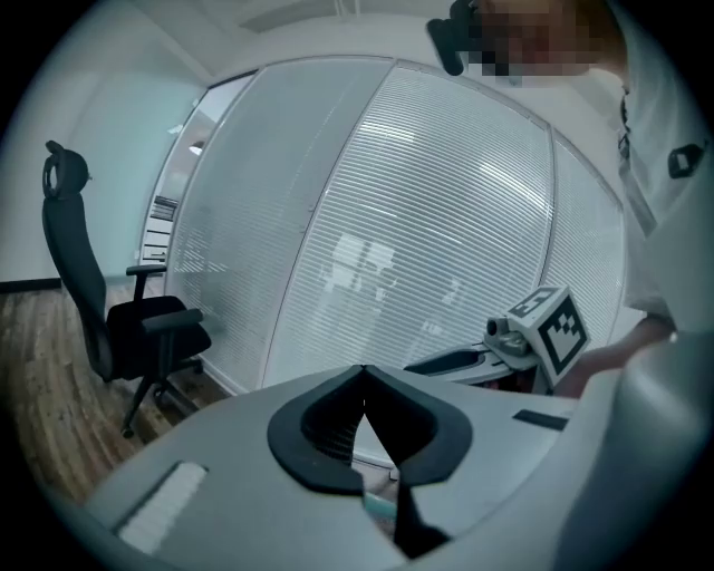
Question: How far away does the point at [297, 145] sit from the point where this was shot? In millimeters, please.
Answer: 706 mm

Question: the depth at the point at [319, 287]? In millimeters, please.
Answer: 728 mm

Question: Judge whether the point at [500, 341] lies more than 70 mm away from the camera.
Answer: yes

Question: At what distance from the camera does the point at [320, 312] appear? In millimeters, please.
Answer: 733 mm

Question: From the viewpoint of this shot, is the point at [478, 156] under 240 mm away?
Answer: no

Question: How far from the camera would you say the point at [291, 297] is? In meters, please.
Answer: 0.750 m

